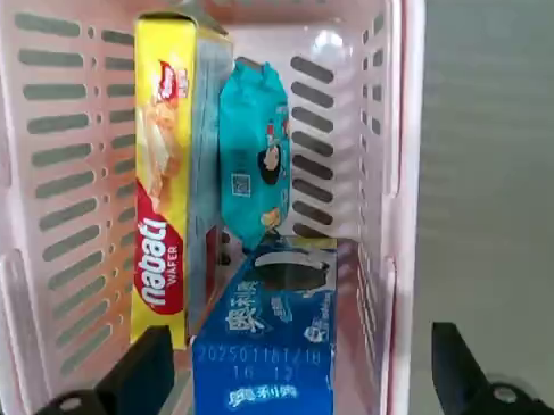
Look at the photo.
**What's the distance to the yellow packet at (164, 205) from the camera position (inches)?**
About 9.8 inches.

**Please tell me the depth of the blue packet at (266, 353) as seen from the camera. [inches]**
About 6.9 inches.

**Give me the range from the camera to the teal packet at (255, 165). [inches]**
About 11.3 inches.

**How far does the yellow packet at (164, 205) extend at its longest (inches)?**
About 7.9 inches.

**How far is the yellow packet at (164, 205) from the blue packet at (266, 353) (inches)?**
About 4.5 inches.

